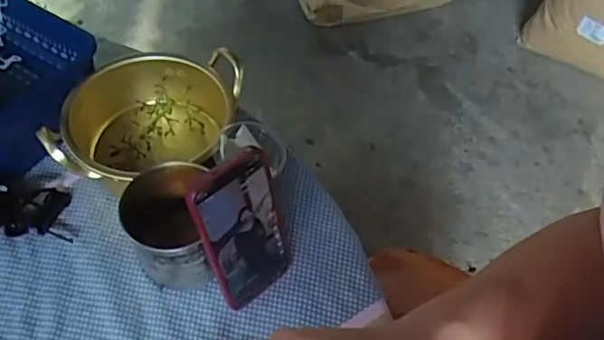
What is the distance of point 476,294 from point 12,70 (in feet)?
2.159

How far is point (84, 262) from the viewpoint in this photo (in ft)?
1.838

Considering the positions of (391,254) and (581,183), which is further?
(581,183)

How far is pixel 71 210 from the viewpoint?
1.934ft

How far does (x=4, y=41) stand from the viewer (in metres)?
0.726

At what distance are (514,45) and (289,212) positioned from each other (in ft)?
6.084

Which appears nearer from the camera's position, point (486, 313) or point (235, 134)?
point (486, 313)

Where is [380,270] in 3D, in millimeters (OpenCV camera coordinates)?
(150, 193, 1069)

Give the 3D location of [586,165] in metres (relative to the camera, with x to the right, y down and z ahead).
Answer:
(0.884, -0.013, 1.732)

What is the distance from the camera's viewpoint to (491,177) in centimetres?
167.7

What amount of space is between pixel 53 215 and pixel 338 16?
5.269 ft

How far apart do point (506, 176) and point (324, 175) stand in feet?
1.818

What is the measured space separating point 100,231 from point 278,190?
0.190 meters

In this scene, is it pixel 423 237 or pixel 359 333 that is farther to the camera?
pixel 423 237

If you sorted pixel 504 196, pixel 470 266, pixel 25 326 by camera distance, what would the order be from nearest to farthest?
pixel 25 326 → pixel 470 266 → pixel 504 196

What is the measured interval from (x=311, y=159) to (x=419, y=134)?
1.136ft

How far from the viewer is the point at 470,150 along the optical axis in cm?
172.6

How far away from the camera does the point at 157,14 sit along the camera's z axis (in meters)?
2.119

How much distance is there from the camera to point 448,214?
60.95 inches

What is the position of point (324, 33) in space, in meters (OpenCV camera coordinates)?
(0.079, -0.491, 1.996)

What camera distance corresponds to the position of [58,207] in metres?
0.588

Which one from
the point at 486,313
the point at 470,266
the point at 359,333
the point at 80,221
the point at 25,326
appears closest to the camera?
the point at 359,333

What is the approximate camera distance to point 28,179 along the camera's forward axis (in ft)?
2.036
